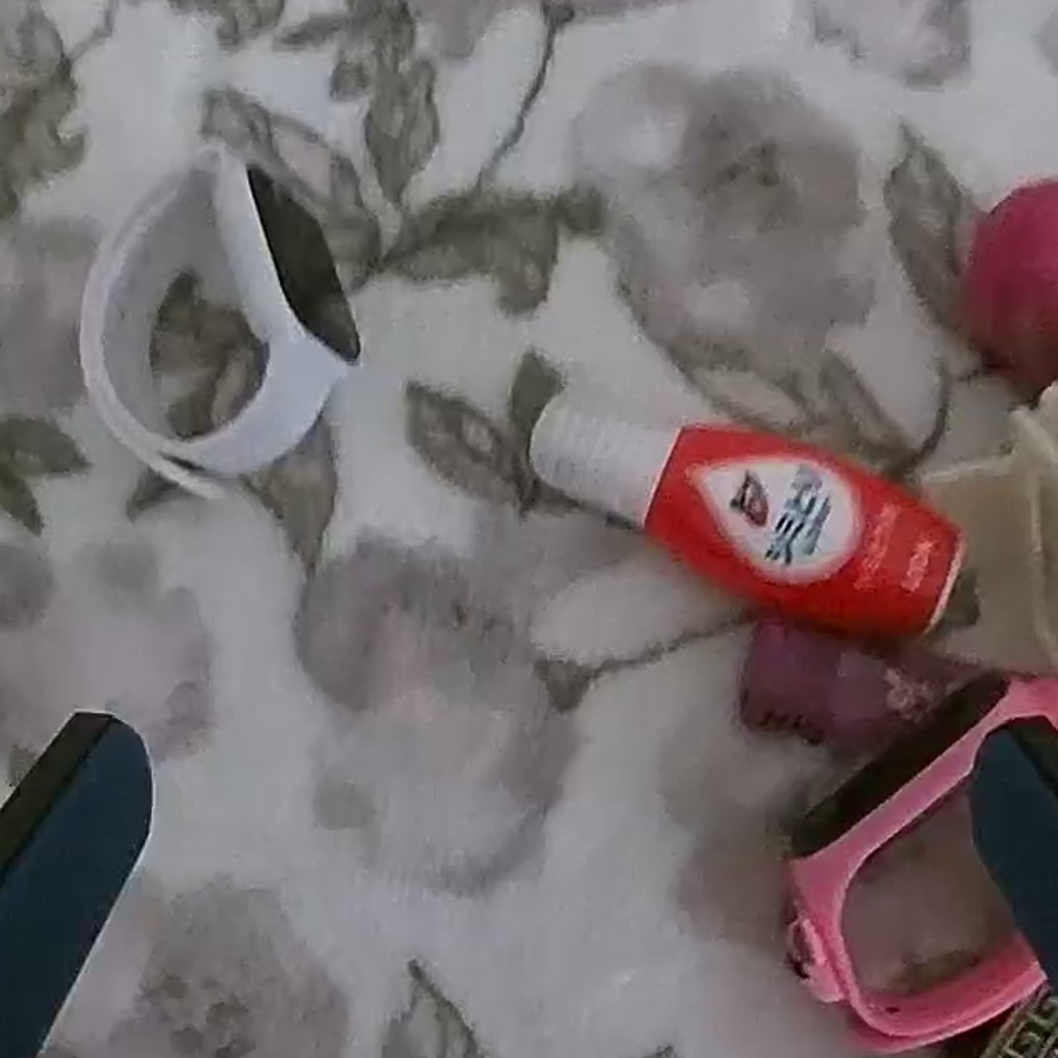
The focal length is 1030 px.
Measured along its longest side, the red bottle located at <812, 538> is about 75 mm.
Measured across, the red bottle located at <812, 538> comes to 27 mm.
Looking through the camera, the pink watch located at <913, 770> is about 149 mm away.
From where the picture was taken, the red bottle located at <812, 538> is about 164 mm away.
